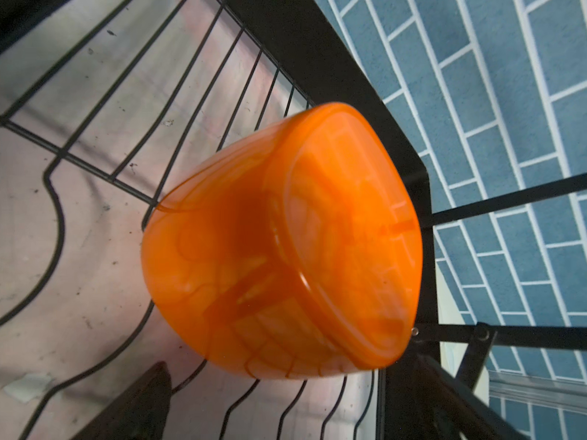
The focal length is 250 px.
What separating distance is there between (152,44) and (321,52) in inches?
4.47

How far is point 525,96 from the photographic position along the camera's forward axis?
29.8cm

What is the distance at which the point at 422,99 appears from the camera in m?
0.352

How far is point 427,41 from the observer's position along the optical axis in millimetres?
320

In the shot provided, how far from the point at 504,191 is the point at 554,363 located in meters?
0.337

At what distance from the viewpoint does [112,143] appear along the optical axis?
0.409 feet

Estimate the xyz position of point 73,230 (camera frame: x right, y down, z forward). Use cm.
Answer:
(-9.7, 0.5, 10.7)

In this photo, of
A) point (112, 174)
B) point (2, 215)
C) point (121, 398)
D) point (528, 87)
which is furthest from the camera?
point (528, 87)

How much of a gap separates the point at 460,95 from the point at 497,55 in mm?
46

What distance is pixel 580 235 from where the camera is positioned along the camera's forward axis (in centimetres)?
33.3

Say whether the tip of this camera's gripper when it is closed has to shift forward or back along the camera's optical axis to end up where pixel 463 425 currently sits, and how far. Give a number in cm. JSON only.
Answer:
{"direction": "back", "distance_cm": 2.6}

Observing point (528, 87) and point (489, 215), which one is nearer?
point (528, 87)

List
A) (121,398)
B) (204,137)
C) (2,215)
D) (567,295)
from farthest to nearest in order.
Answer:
(567,295), (204,137), (2,215), (121,398)

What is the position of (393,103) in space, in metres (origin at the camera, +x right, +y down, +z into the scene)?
(0.145, -0.158, 0.373)

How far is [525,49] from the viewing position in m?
0.281

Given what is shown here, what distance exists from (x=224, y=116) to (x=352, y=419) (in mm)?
243

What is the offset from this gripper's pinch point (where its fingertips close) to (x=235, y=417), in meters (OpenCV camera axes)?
(-0.030, 0.049, 0.041)

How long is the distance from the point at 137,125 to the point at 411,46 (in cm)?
34.6

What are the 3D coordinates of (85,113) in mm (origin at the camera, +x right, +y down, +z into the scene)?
(-101, -48, 121)

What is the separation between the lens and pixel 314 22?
17.6 centimetres

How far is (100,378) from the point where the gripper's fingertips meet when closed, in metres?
0.080

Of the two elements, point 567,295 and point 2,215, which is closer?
point 2,215

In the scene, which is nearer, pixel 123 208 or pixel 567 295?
pixel 123 208

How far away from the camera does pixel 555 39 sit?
267 millimetres

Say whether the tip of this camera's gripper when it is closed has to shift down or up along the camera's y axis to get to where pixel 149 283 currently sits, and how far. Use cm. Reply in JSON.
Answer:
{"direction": "up", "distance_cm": 2.5}

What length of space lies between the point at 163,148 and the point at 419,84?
1.127ft

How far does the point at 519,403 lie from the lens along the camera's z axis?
1.563ft
